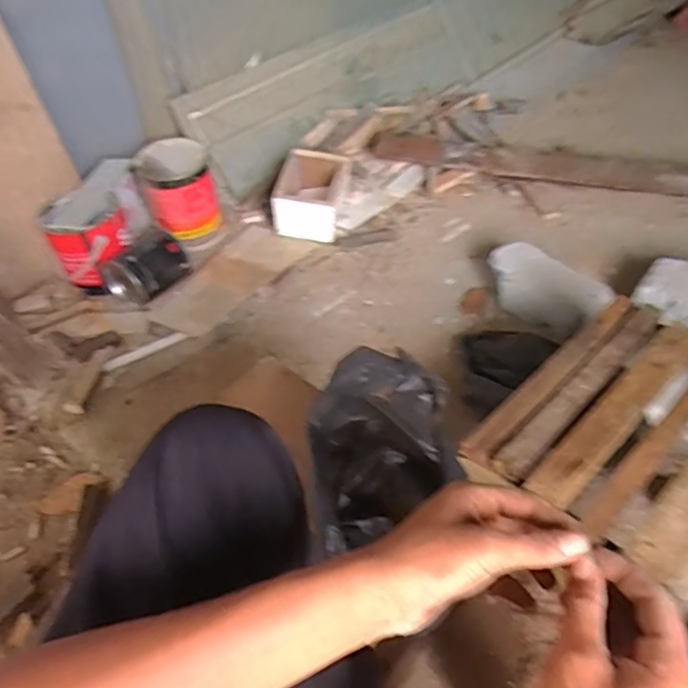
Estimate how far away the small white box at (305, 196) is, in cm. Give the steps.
Edges: (318, 152), (297, 239)
Real size: about 19.1 cm
Apparent size = sqrt((318 - 297)^2 + (239 - 152)^2) = 89 px
Focal length: about 610 px
Distance from the camera = focal length * real size / apparent size = 610 * 19.1 / 89 = 130.9 cm
